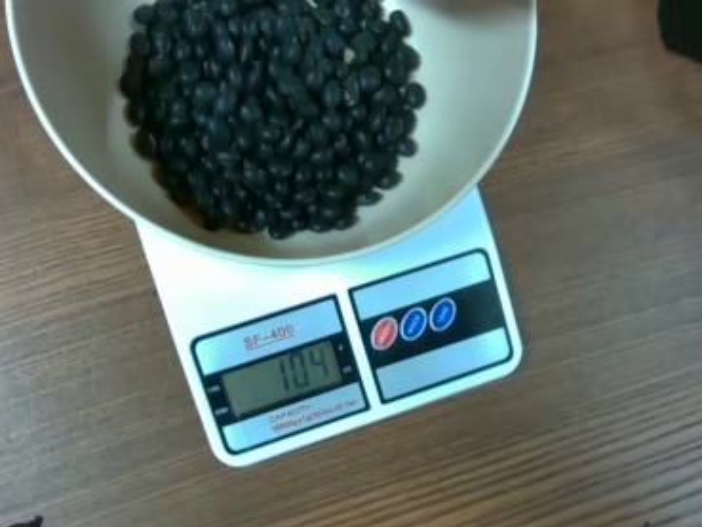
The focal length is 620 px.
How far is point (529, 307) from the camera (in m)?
0.313
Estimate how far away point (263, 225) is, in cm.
24.6
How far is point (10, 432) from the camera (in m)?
0.280
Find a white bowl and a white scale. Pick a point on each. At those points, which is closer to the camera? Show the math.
White bowl: pixel (474, 35), depth ≈ 23.5 cm
White scale: pixel (326, 345), depth ≈ 28.0 cm
Compare the depths: 23.5 < 28.0
Answer: white bowl
